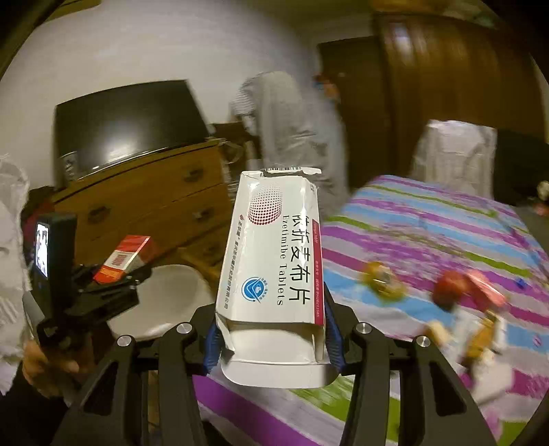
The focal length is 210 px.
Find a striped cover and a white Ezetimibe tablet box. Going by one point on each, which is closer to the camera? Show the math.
Striped cover: pixel (424, 230), depth ≈ 56.5 cm
White Ezetimibe tablet box: pixel (269, 305), depth ≈ 9.2 cm
Compare the depths: 9.2 < 56.5
Closer to the camera: white Ezetimibe tablet box
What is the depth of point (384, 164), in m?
2.293
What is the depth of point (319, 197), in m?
1.483
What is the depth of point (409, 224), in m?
0.607
